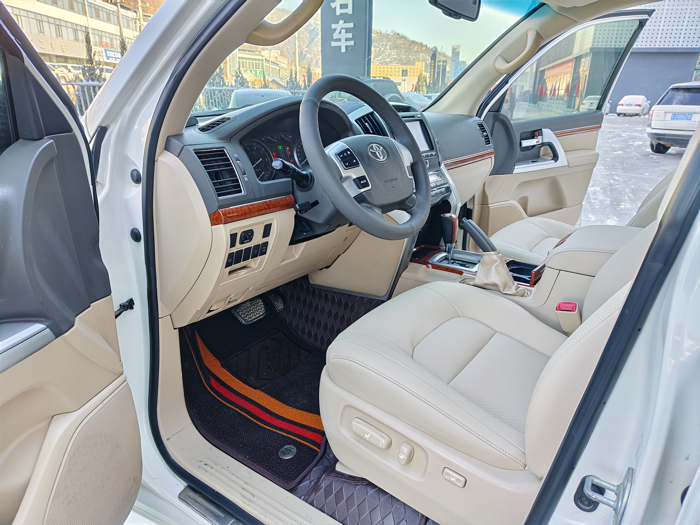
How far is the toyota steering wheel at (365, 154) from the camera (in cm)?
101.4
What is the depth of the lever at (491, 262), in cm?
118.1
